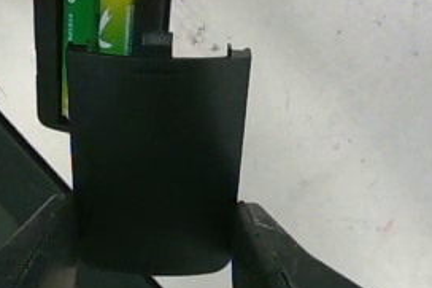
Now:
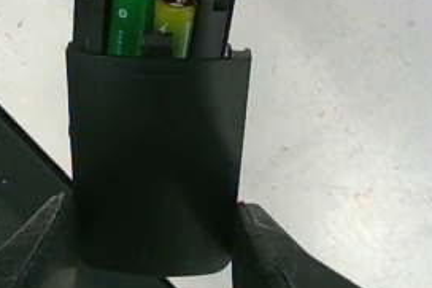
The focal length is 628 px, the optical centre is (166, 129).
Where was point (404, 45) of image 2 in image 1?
[410, 75]
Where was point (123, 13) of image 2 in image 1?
moved
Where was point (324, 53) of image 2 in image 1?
[335, 86]
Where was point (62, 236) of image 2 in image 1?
on the gripper
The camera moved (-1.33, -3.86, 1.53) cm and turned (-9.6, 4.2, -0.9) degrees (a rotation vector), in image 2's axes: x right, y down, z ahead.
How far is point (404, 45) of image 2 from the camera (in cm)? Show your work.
Same point in image 1: (410, 75)
Lens distortion: small
Without the rotation = (410, 75) rotated by (9.6, -4.2, 0.9) degrees = (366, -27)
Shift in y = -27 − 45 = -72 px
Pixels from centre = -27 − 129 = -156 px
Depth = (focal length × move down − pixels from centre × move ahead) ÷ shift = (628 × (-3.86) − (-156) × 1.53) ÷ (-72) = (-2424.08 − (-238.68)) ÷ (-72) = -2185.4 ÷ (-72) = 30.4 cm
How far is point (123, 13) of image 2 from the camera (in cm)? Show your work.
Same point in image 1: it moved, so can't triangulate
Estimated depth ≈ 14.2 cm
